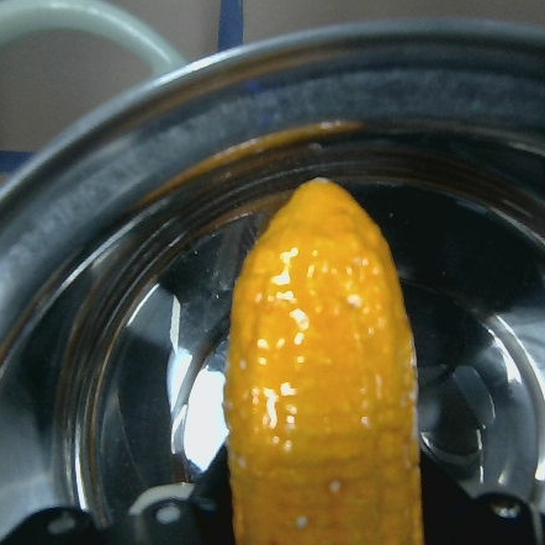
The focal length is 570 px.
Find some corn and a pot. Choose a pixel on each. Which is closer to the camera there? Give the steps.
Corn: at (322, 372), depth: about 11.7 cm
Pot: at (51, 360), depth: about 16.9 cm
Comparison: 11.7 < 16.9
Closer to the camera: corn
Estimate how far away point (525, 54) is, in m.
0.120
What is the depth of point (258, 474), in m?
0.116
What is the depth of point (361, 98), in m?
0.133
